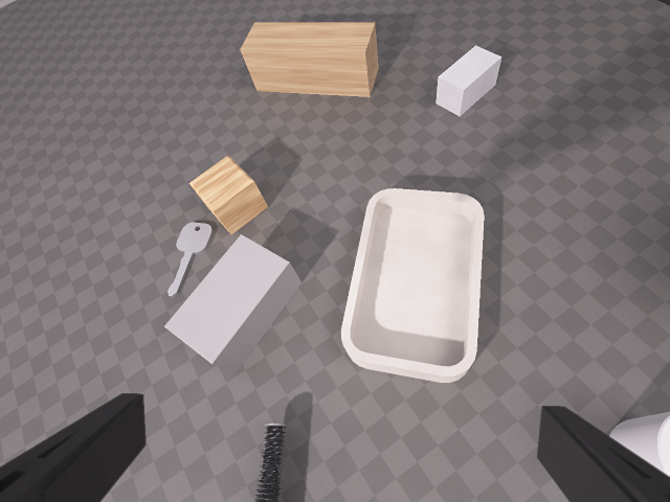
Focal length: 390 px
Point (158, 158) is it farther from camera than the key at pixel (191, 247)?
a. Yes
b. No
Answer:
a
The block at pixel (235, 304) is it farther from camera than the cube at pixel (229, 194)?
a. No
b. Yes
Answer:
a
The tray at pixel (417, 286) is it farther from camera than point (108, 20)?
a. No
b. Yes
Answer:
a
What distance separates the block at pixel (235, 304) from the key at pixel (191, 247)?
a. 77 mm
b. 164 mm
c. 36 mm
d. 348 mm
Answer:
a
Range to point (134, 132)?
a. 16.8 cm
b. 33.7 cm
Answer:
b
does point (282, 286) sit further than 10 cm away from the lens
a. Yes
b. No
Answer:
a
